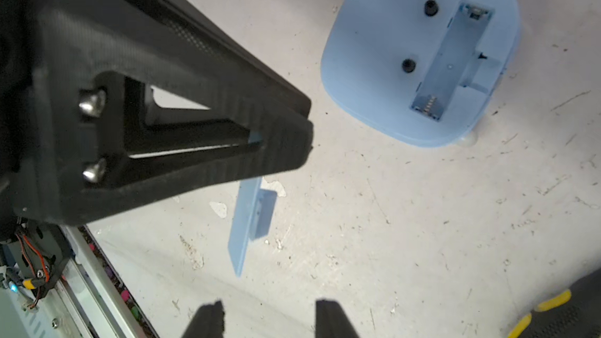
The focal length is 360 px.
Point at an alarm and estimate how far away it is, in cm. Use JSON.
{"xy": [384, 59], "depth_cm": 19.7}
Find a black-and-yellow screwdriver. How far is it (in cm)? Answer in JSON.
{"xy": [579, 315], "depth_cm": 16.8}
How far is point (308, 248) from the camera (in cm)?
25.3
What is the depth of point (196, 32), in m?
0.118
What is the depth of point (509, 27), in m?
0.170
